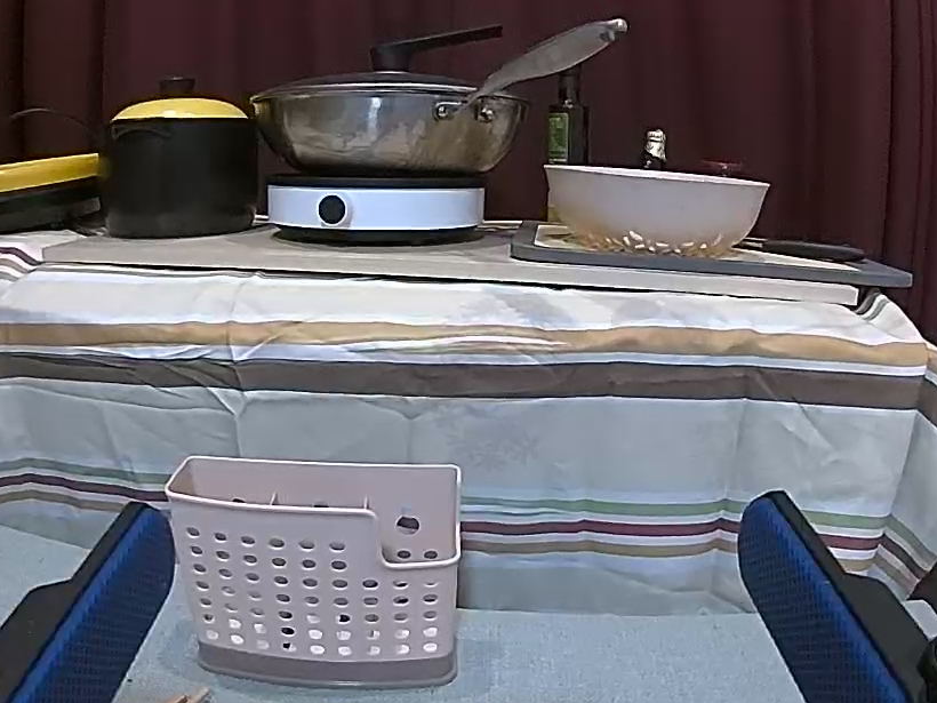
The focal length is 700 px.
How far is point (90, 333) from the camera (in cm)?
63.1
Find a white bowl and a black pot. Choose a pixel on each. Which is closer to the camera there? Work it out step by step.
White bowl: pixel (603, 206), depth ≈ 64.2 cm
Black pot: pixel (177, 159), depth ≈ 77.6 cm
Depths: 64.2 < 77.6
Closer to the camera: white bowl
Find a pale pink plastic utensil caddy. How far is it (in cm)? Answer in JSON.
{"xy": [318, 572], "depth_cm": 40.8}
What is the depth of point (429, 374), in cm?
58.8
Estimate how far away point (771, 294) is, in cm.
59.8
